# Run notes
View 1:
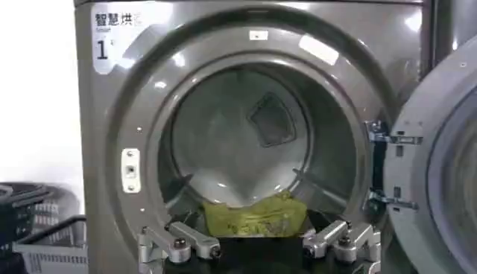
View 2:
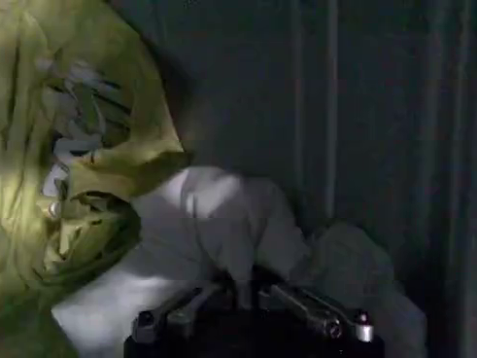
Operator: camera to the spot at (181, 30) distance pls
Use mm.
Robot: approx. 234 mm
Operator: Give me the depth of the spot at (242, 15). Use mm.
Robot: approx. 203 mm
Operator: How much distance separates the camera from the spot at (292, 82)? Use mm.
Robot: approx. 200 mm
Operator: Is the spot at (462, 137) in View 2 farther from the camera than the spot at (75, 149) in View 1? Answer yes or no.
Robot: yes
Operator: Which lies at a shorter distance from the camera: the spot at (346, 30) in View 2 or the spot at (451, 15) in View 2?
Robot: the spot at (451, 15) in View 2
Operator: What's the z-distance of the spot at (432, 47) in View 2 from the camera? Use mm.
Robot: approx. 155 mm
